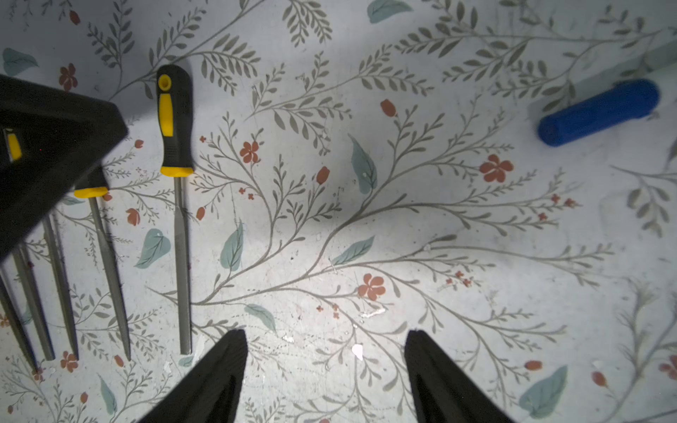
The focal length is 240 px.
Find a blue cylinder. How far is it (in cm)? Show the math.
Location: (597, 111)
Edge pixels: (593, 96), (604, 129)
Span in the image = √((604 − 593)² + (129 − 96)²) = 35 px
Physical span ≈ 1.5 cm
Distance from the camera = focal length × physical span / span in the image = 240 × 1.5 / 35 = 10.3 cm
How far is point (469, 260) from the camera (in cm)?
13.4
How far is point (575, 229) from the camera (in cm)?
12.4
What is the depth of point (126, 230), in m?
0.17
